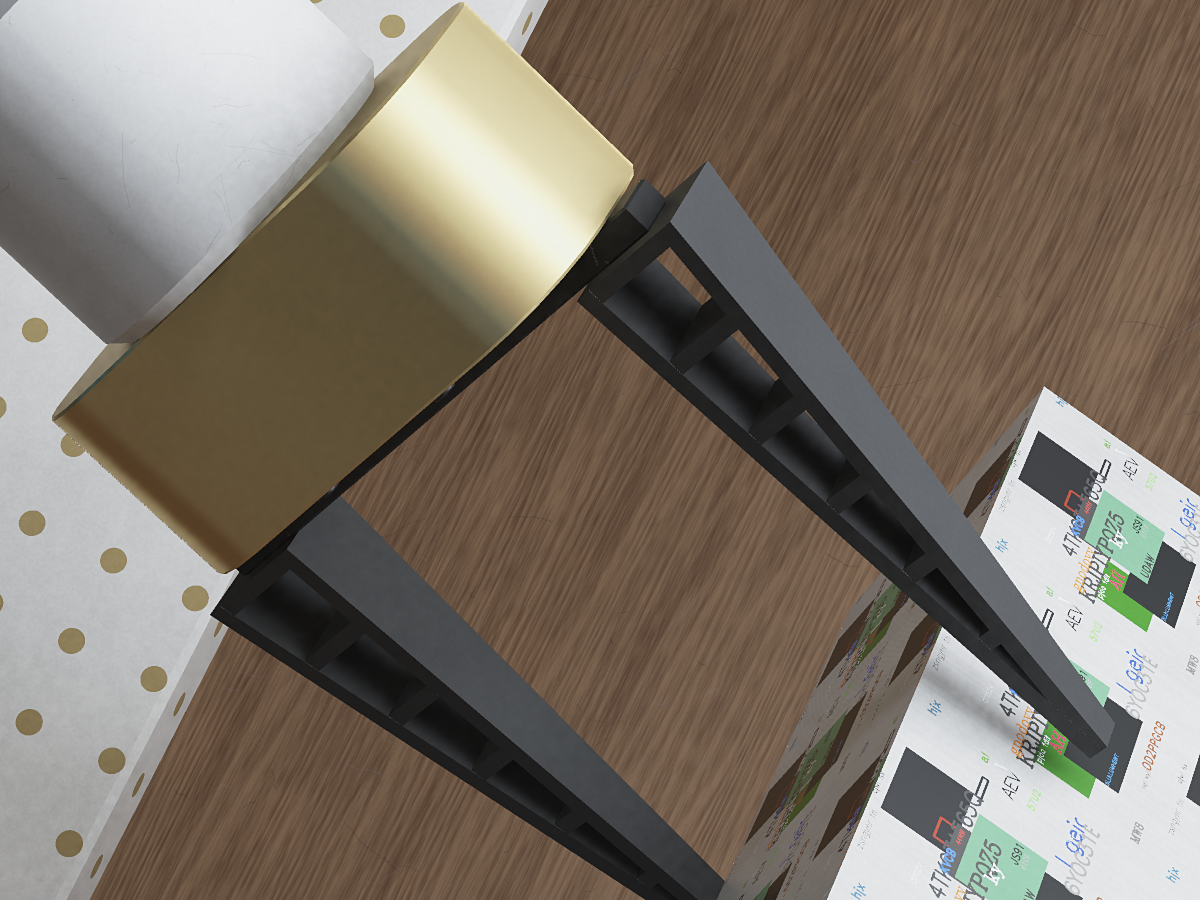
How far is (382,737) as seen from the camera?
178.6 cm

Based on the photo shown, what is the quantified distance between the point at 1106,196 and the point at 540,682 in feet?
1.204

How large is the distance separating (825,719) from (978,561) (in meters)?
0.087

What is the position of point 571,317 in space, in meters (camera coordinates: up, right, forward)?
(0.064, -0.014, 1.848)

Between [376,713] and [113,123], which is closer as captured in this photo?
[113,123]

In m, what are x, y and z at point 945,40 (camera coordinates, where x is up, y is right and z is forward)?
(0.202, 0.170, 1.893)

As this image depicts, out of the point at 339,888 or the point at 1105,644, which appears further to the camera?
the point at 339,888

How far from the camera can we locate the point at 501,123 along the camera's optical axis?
64.4cm

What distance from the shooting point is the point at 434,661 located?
0.712 metres

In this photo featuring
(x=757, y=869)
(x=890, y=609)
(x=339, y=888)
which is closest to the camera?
(x=757, y=869)

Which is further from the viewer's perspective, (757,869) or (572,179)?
(757,869)

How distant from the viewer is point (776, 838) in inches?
28.04

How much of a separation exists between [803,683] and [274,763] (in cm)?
24.9

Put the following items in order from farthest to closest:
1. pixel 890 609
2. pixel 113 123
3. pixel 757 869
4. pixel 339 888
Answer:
pixel 339 888, pixel 890 609, pixel 757 869, pixel 113 123

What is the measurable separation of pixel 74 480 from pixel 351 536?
0.168m

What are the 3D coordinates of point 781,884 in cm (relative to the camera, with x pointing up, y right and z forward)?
(-7.7, 3.2, 67.9)

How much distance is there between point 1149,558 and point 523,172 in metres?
0.169

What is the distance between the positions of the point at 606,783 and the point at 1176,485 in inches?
5.18

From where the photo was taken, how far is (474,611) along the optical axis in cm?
180.4

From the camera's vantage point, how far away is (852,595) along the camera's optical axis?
1810 millimetres

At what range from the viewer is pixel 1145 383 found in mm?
1843

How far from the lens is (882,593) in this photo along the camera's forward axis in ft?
2.562

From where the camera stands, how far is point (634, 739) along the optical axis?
70.39 inches
